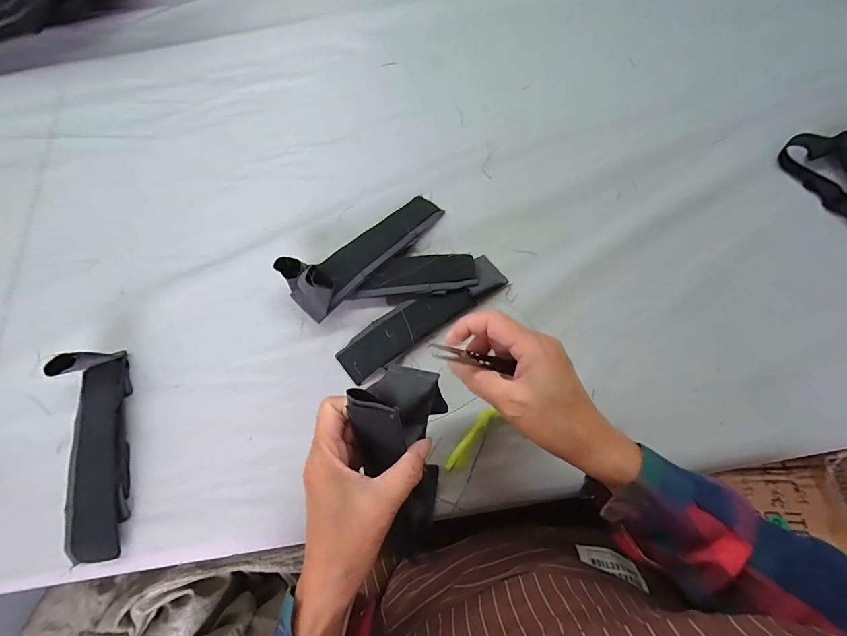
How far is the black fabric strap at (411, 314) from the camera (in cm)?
41.7
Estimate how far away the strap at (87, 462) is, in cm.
36.5
